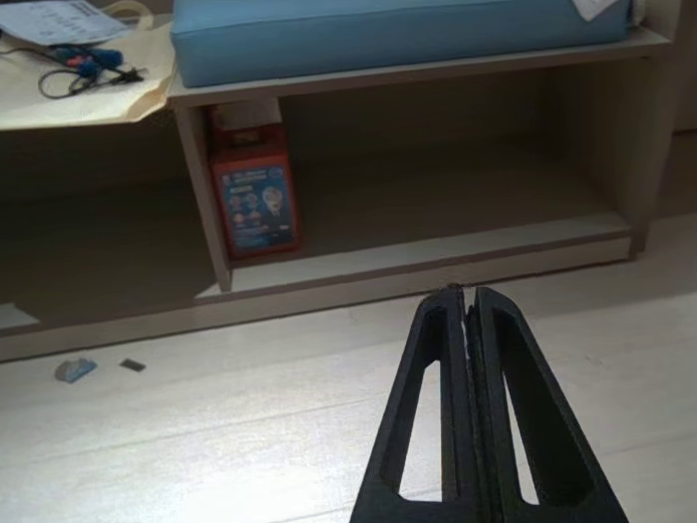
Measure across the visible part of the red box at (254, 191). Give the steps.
True size ≈ 22.4 cm
Endpoints: (244, 130), (265, 253)
Apparent size = √((265 - 244)² + (253 - 130)²) = 125 px
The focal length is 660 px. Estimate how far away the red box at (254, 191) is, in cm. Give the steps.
Depth = focal length × true size / apparent size = 660 × 22.4 / 125 = 118.3 cm
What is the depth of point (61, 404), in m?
1.052
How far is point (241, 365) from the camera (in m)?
1.112
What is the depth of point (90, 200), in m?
1.407
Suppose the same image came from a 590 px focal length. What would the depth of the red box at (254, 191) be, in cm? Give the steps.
Depth = focal length × true size / apparent size = 590 × 22.4 / 125 = 105.7 cm
